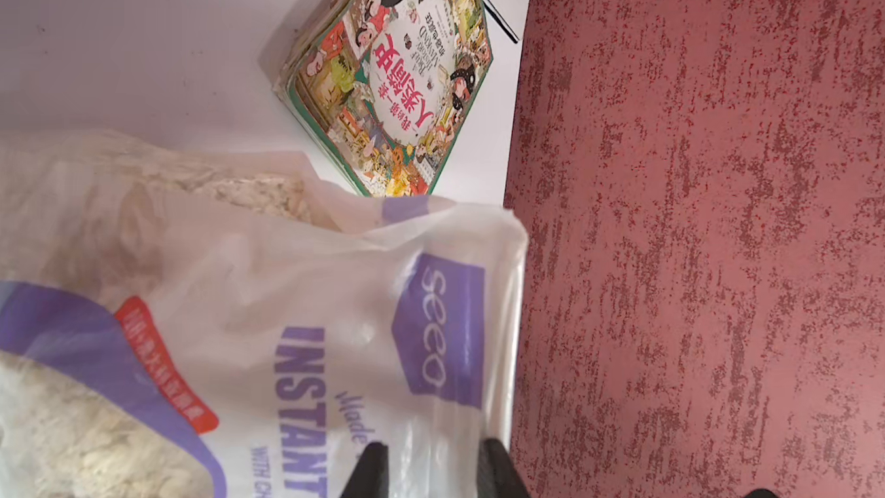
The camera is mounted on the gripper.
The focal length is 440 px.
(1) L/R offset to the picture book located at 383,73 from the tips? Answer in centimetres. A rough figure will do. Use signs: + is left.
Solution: 4
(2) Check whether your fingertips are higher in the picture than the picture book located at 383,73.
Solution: no
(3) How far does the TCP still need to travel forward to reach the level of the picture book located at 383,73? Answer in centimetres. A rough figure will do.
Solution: 28
